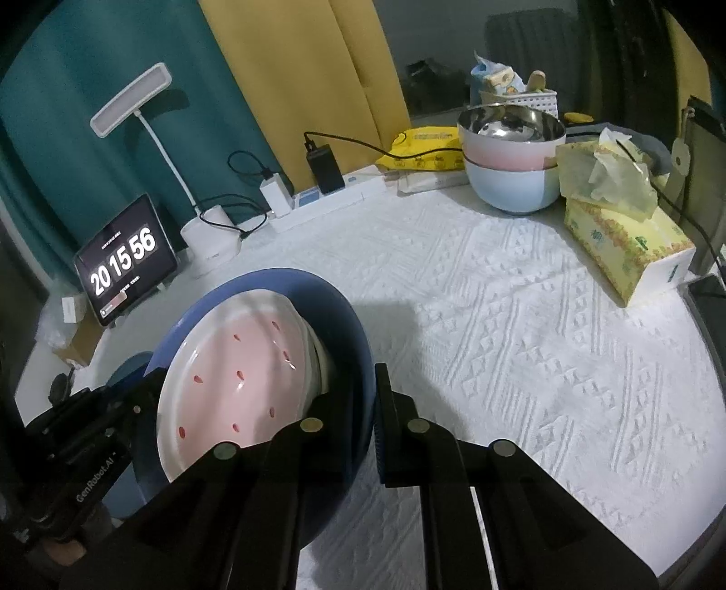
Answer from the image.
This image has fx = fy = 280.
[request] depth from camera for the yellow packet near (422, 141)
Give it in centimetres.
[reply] 34.1 centimetres.
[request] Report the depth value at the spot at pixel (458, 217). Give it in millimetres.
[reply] 298 millimetres.
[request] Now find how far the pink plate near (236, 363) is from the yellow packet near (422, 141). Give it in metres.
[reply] 0.356 metres.
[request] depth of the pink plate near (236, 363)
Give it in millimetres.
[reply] 165 millimetres.
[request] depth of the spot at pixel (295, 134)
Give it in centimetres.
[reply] 37.0 centimetres.
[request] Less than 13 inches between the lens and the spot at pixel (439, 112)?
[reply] No.
